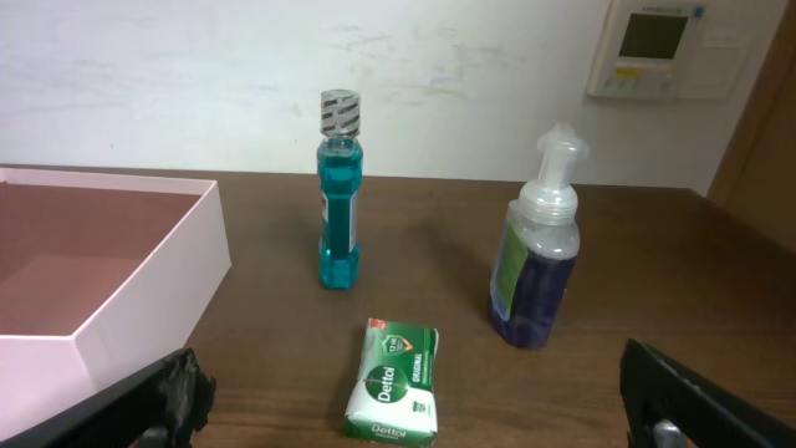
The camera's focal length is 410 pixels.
**Question:** Which way is the bottle near (540,247) from the fingertips, left or right, and how far in cm?
**Answer:** right by 10.5

**Question:** left/right + up/down from the gripper's centerline to the green soap pack near (391,412)
Give it in cm.
**Answer:** left by 0.3 / down by 13.3

**Question:** Along the gripper's forward direction, how far do the fingertips have left to the bottle near (540,247) in cm?
**Answer:** 18.9

**Question:** How far forward along the approach axis does the green soap pack near (391,412) sit relative to the gripper's fingertips in cm?
**Answer:** 10.1

